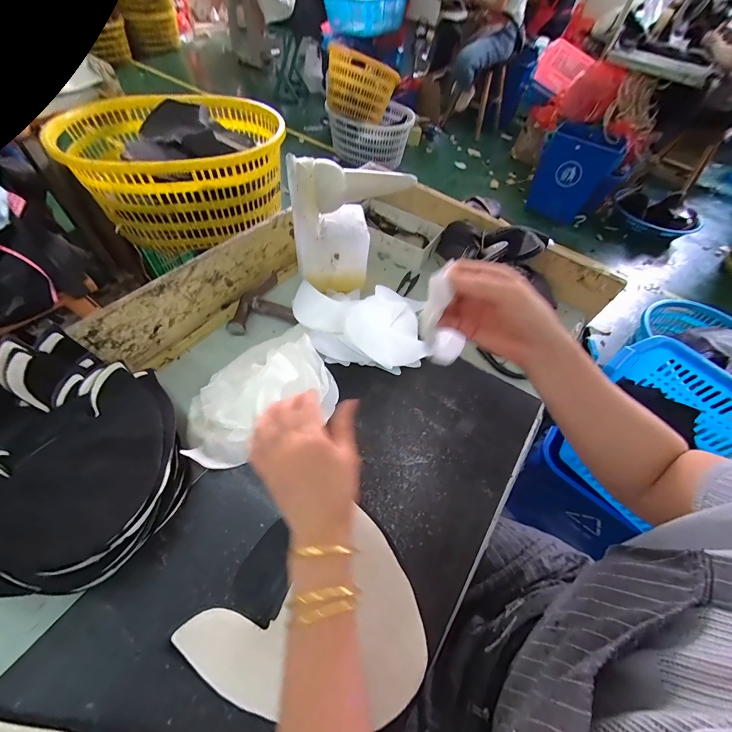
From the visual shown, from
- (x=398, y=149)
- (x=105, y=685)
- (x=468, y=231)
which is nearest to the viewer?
(x=105, y=685)

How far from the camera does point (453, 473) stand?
1.311 ft

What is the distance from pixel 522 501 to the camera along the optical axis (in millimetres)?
973

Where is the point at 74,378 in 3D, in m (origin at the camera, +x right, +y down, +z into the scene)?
(-0.351, 0.015, 0.393)

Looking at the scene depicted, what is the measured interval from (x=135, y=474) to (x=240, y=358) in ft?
0.696

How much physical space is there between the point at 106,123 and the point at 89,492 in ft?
4.300

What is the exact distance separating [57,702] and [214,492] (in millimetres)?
185

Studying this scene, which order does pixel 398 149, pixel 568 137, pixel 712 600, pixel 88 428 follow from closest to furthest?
pixel 712 600 < pixel 88 428 < pixel 568 137 < pixel 398 149

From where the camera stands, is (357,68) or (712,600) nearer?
(712,600)

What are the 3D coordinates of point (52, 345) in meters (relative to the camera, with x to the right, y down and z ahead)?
(-0.354, -0.024, 0.368)

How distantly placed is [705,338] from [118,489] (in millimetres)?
1955

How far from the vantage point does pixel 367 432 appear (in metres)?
0.420

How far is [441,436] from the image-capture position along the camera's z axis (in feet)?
1.398

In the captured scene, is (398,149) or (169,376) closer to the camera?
(169,376)

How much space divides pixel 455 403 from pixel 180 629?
1.258 feet

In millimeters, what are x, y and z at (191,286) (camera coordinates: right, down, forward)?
(-260, -118, 485)

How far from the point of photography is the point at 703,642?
176 millimetres

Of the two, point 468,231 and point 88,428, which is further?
point 468,231

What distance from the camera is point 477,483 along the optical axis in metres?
0.395

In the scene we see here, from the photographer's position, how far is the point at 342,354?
0.474m

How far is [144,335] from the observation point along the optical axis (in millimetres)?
465

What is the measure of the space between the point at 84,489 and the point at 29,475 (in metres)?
0.071

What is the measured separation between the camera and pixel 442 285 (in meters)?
0.287
